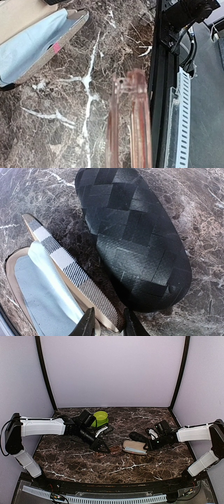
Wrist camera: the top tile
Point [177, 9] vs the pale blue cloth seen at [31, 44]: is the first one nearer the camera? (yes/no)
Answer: No.
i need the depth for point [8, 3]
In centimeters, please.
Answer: Looks like 19.3 centimeters.
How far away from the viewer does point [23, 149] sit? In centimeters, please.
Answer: 19.2 centimeters from the camera.
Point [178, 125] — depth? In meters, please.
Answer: Somewhere near 0.352 meters.
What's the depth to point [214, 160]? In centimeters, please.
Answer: Maybe 39.1 centimeters.
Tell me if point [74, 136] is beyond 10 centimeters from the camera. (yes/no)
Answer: Yes.
